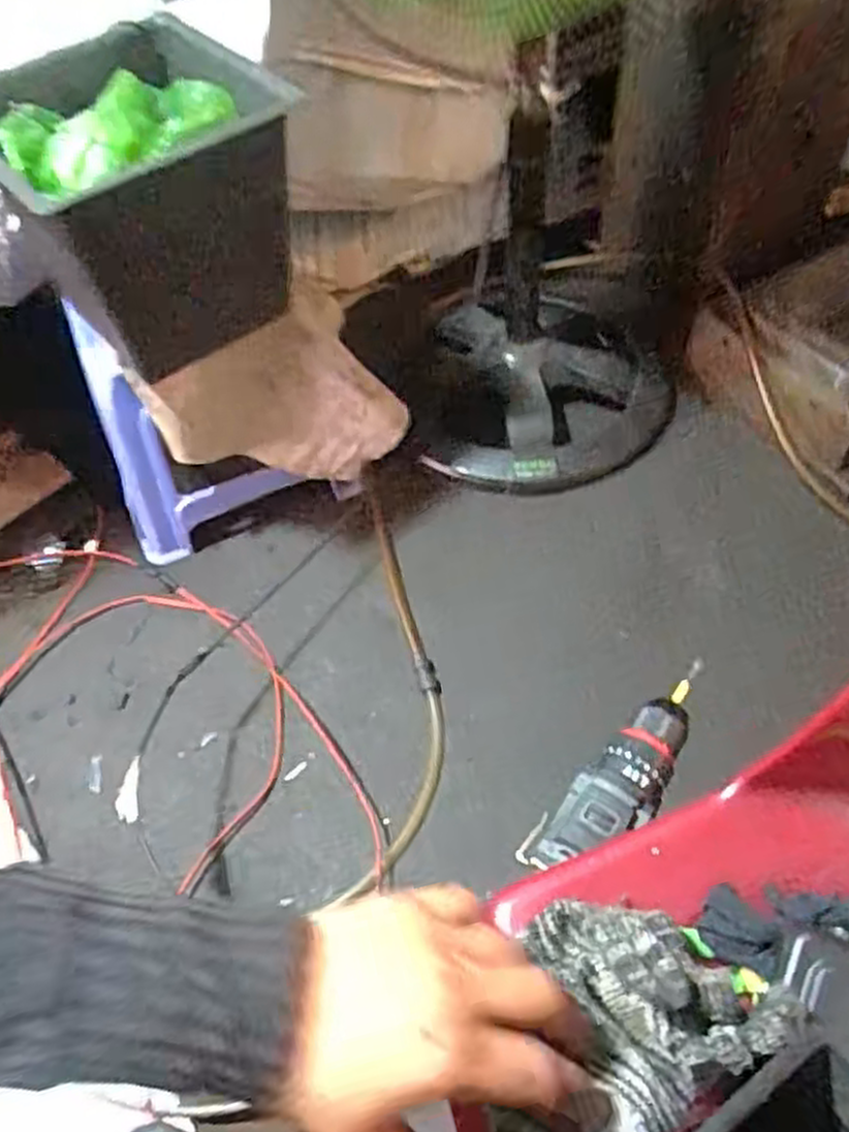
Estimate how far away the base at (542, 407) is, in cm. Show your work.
Edge pixels: (412, 400), (674, 400)
Real span ~ 34.6 cm
Apparent span = 674 - 412 = 262 px
Focal length ~ 810 px
Depth = focal length * real span / apparent span = 810 * 34.6 / 262 = 107.0 cm
